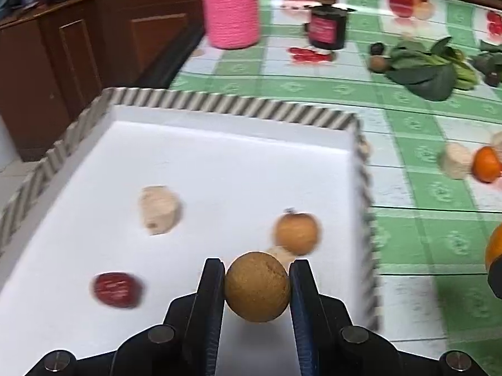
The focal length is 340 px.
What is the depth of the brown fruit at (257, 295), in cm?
11.5
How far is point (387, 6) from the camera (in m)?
0.53
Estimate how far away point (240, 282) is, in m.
0.11
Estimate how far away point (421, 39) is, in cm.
51.3
